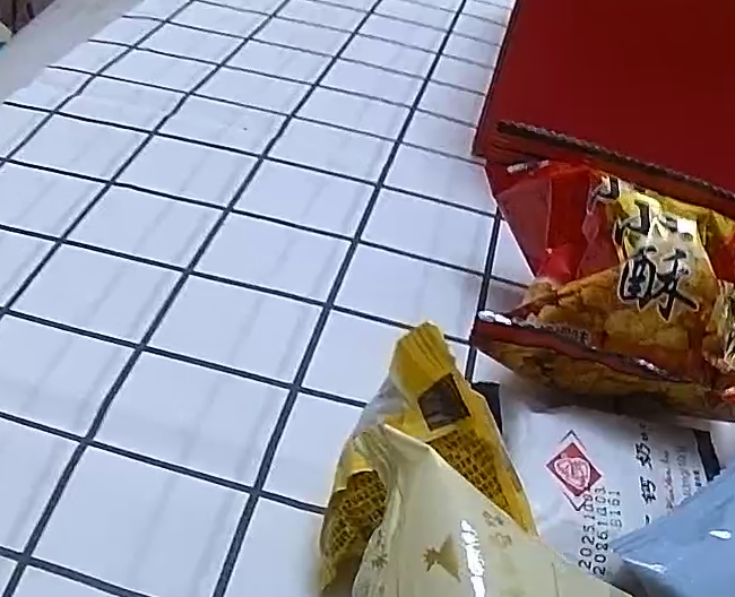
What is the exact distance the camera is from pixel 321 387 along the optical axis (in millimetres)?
241

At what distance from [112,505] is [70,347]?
5.9 cm

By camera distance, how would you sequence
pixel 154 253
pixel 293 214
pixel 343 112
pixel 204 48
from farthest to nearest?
pixel 204 48 > pixel 343 112 > pixel 293 214 > pixel 154 253

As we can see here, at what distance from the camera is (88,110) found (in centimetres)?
34.5

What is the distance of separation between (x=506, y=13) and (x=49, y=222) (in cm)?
35.0

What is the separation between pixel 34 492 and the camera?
197 mm

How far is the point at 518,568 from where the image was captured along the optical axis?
13.0 cm

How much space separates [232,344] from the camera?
24.9 cm

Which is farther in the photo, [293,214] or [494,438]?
[293,214]

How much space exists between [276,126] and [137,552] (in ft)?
0.693

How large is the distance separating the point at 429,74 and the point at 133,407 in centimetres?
26.3

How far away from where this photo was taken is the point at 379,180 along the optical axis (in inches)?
13.14

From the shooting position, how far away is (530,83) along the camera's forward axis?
0.334 m

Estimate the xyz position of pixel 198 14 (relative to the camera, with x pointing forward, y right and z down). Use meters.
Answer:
(0.443, -0.095, -0.157)

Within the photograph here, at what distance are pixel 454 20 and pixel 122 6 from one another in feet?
0.636

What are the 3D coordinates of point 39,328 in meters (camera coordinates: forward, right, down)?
(0.241, -0.099, 0.006)

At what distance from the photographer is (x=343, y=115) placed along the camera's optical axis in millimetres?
370

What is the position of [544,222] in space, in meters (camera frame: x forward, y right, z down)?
(0.256, 0.053, -0.024)

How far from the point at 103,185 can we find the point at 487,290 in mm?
145

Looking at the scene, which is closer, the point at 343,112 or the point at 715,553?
the point at 715,553

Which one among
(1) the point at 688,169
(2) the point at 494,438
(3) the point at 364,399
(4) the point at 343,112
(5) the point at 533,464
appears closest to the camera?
(2) the point at 494,438

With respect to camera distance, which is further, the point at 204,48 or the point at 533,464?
the point at 204,48

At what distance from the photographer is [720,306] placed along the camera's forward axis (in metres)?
0.218
